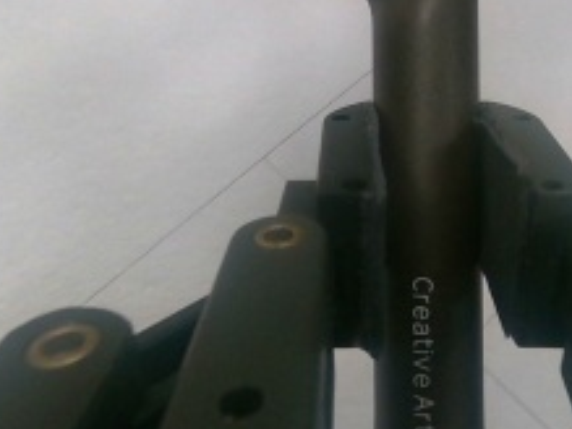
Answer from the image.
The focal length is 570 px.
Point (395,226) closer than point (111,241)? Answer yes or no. Yes
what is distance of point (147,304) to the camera 18.2 cm
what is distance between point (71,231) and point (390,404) 13.4 cm
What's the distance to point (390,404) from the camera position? 8.8 cm
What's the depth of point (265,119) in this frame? 20.5 cm
